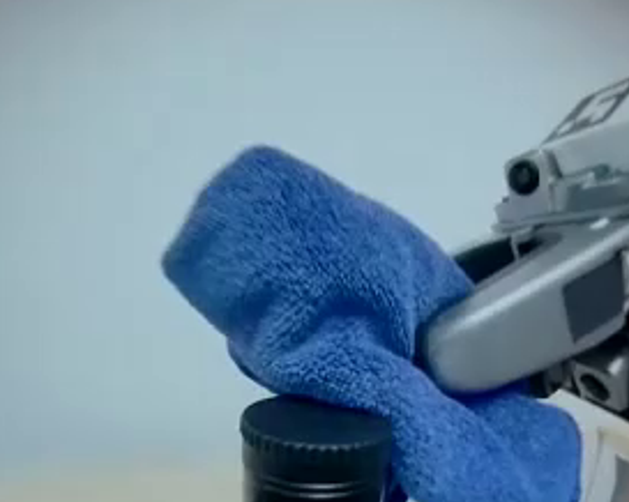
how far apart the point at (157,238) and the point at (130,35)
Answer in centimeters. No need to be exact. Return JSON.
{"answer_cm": 53}
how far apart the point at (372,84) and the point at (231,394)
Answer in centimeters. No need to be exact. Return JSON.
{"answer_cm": 79}
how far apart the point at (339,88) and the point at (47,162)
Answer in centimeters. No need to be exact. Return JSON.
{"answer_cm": 71}
